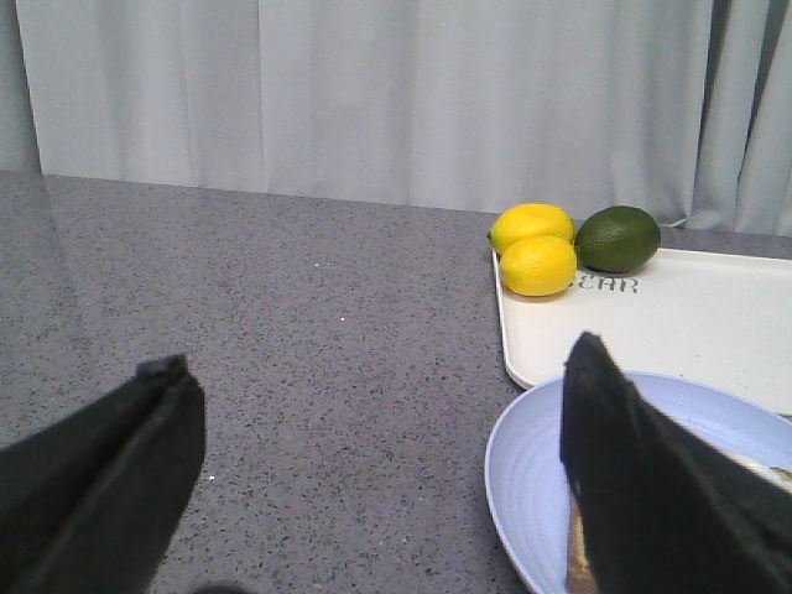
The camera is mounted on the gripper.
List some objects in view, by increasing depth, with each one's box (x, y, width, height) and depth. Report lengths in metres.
1. dark green avocado: [561, 333, 231, 261], 0.079 m
2. light blue plate: [485, 372, 307, 222], 0.358 m
3. yellow lemon: [500, 235, 77, 62], 0.546 m
4. white cutting board: [493, 249, 299, 166], 0.553 m
5. yellow lemon: [489, 203, 85, 51], 0.599 m
6. gray curtain: [17, 0, 775, 235], 0.686 m
7. gray curtain: [0, 0, 40, 172], 0.782 m

